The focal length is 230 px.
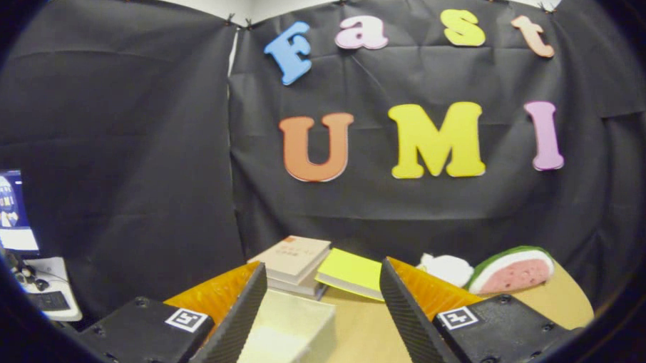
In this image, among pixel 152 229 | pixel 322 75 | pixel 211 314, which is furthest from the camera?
pixel 322 75

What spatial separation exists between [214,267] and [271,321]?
0.674 meters

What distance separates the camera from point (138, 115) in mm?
660

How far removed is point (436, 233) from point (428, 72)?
72.1 cm

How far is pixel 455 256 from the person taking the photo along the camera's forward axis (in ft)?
2.515

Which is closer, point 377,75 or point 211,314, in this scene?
point 211,314

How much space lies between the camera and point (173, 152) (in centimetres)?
81.4

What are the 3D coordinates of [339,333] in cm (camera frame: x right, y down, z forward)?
(3.8, 40.8, 41.9)

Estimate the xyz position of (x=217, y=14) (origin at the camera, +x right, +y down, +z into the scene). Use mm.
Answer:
(-623, -1101, 869)

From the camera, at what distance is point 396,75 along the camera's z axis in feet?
2.547

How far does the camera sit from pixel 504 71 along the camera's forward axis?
60.2 cm

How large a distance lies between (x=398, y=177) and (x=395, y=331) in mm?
612

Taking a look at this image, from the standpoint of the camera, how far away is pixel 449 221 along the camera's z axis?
2.525 ft

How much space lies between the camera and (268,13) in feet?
3.120

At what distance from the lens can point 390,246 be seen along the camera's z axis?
857mm

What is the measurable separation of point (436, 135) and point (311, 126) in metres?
0.502

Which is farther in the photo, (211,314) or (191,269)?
(191,269)

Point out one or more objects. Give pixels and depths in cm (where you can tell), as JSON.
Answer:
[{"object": "monitor", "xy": [8, 210]}, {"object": "yellow-green book", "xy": [354, 273], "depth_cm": 57.2}, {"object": "watermelon-slice plush", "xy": [512, 269]}, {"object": "wooden table", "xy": [371, 356]}]
